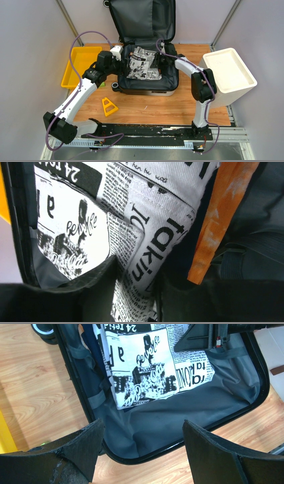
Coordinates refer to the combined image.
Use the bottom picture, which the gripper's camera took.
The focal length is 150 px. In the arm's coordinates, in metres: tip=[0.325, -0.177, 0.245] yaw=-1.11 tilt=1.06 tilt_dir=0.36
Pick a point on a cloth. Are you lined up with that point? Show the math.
Cloth: at (144, 367)
Going straight down, the gripper lands at: (127, 426)
Error right in the image ≈ 0.024 m
Error up in the image ≈ 0.119 m
Image right, in the arm's axes = (cos(yaw), sin(yaw)) = (cos(-1.11), sin(-1.11)) = (0.445, -0.896)
Image up, in the arm's axes = (-sin(yaw), cos(yaw)) = (0.896, 0.445)
Move = error right × image right + error up × image up = 0.024 × (0.445, -0.896) + 0.119 × (0.896, 0.445) = (0.117, 0.031) m
New position = tip + move = (0.325, -0.177) + (0.117, 0.031) = (0.442, -0.146) m
Length of the move = √(0.117² + 0.031²) = 0.121 m
Lined up (within 0.02 m)? 0.121 ≥ 0.02, so no
